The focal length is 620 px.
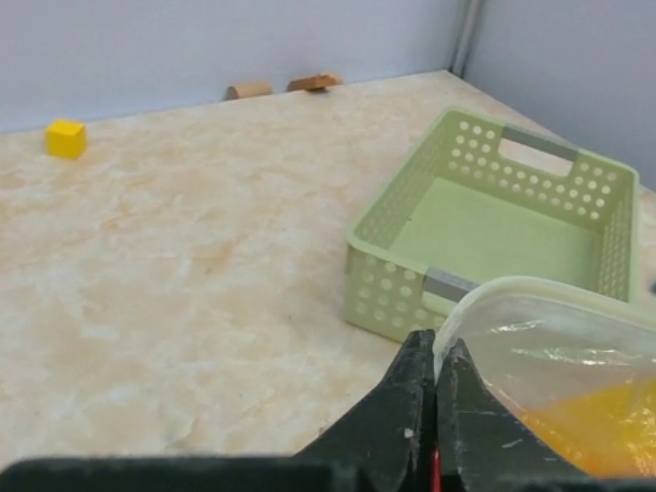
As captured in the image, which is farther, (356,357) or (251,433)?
(356,357)

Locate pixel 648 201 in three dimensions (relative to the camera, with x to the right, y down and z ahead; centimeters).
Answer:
(39.7, -5.7, 72.6)

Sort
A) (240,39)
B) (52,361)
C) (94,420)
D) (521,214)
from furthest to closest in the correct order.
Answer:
(240,39) → (521,214) → (52,361) → (94,420)

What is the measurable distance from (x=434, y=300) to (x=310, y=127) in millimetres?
379

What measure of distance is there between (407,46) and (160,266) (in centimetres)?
59.2

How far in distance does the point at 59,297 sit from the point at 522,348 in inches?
15.86

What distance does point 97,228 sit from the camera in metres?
0.549

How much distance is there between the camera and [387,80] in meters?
0.909

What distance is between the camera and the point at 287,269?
0.535m

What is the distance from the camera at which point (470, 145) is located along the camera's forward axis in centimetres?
65.7

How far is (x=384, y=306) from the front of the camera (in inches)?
18.03

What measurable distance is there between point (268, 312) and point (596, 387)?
348 mm

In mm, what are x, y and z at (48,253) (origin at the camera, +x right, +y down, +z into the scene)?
(-210, 6, 517)

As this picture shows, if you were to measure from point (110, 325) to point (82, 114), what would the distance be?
1.107ft

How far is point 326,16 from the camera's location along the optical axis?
82.9cm

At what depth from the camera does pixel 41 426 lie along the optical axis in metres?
0.391

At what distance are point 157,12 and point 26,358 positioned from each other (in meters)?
0.417

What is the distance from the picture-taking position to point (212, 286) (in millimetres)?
507

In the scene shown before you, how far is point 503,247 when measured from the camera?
0.598 m

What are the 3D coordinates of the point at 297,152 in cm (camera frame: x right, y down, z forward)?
(-3.0, -10.2, 70.0)

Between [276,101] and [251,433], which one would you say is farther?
[276,101]

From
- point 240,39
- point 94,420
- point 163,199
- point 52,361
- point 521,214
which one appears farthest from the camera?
point 240,39

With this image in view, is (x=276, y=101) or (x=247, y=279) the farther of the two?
(x=276, y=101)
